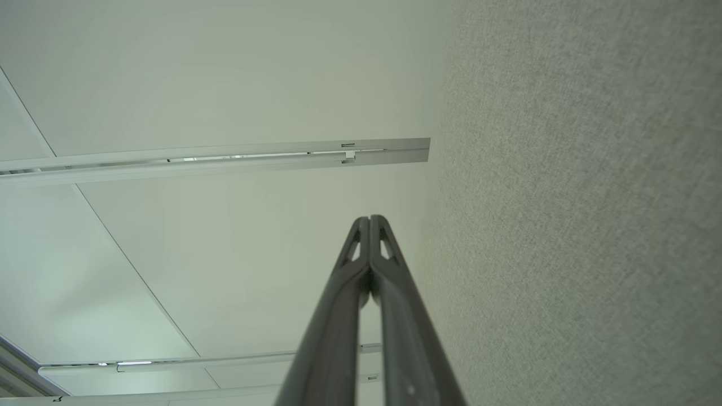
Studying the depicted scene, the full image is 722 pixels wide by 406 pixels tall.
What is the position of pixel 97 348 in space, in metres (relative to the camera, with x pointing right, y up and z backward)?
(-0.939, -0.523, -0.951)

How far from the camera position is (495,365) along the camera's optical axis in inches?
9.46

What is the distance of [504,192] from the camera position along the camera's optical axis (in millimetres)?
210

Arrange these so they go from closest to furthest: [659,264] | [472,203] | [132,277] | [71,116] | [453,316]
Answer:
1. [659,264]
2. [472,203]
3. [453,316]
4. [71,116]
5. [132,277]

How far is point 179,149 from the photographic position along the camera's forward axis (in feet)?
2.162

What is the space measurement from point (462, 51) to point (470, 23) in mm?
24

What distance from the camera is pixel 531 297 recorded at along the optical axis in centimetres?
18.8

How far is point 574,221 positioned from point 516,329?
102 mm

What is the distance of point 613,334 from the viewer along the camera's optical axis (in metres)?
0.130

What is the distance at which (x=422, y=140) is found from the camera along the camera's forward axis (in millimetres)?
740

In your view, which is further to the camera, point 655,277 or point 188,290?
point 188,290

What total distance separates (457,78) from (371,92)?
1.290ft

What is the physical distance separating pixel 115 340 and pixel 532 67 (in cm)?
135.1

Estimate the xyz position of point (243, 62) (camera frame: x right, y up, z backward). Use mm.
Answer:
(-248, 299, -586)

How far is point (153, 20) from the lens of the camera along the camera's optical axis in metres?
0.524

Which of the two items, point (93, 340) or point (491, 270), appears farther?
point (93, 340)

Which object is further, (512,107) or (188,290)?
(188,290)

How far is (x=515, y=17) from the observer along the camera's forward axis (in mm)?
187

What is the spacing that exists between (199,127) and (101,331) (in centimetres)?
83.1

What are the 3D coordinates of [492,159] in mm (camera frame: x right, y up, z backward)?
(107, 35, -226)

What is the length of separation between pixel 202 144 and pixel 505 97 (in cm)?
67.6

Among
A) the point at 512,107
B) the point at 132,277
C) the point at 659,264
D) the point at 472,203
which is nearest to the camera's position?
the point at 659,264

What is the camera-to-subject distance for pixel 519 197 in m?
0.193
